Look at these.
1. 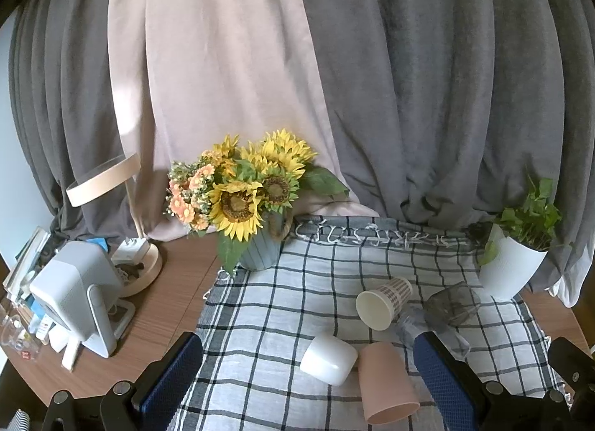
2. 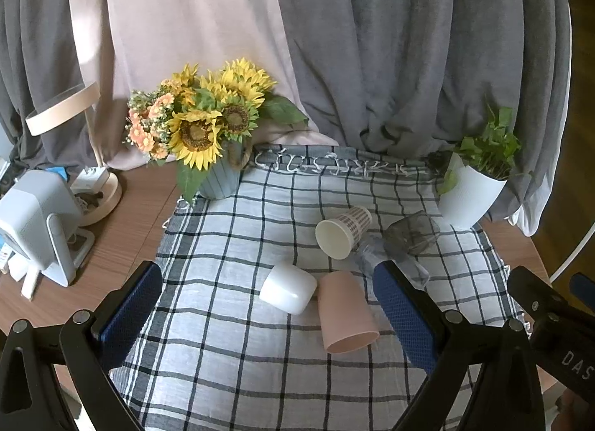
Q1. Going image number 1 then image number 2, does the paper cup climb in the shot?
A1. Yes

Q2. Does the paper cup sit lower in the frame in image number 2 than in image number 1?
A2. No

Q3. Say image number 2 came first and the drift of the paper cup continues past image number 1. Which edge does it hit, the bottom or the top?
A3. The bottom

